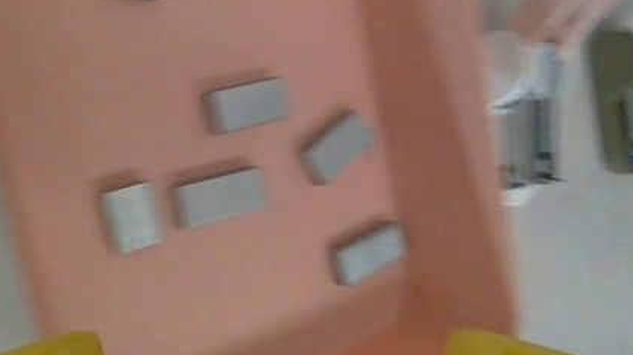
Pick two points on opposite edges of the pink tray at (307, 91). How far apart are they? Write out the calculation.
Real size ≈ 13.1 cm
Endpoints: (0, 163), (478, 52)
Size in the image = √((478 − 0)² + (163 − 52)²) = 491 px
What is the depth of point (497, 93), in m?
0.22
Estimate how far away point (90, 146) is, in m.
0.16
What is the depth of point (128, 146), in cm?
16.4
